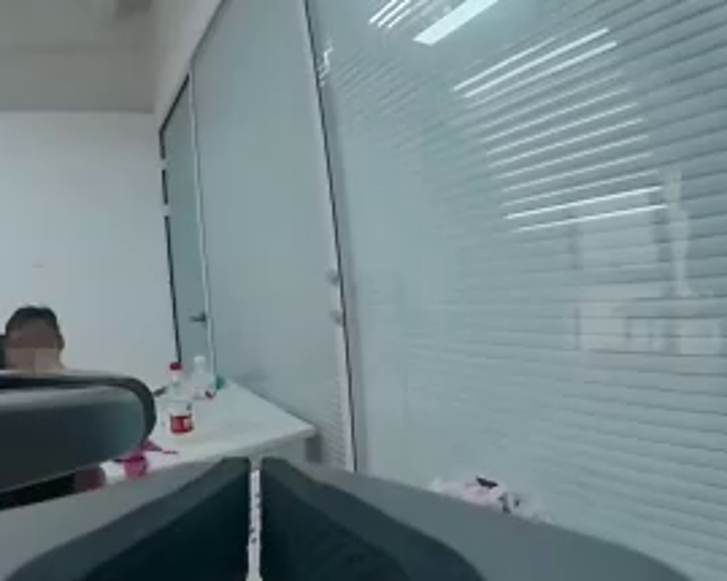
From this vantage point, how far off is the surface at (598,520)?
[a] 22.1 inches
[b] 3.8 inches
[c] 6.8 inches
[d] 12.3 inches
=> [a]
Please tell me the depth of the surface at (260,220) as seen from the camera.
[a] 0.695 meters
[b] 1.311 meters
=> [b]
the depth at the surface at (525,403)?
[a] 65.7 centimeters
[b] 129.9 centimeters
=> [a]
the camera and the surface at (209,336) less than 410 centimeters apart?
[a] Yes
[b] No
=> [a]
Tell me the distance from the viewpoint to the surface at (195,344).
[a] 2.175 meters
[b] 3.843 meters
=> [a]
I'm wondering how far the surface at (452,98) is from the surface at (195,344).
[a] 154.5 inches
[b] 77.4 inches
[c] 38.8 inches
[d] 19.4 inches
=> [b]
